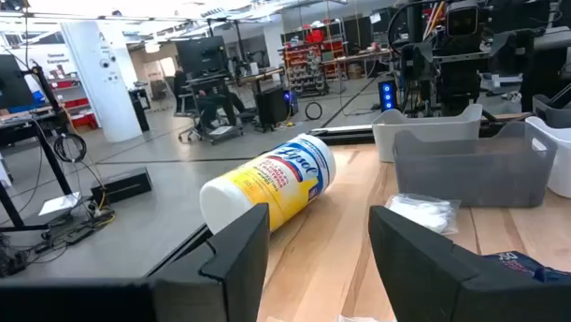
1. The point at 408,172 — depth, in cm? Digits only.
45.3
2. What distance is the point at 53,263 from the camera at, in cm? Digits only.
218.2
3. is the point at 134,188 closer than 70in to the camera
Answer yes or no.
no
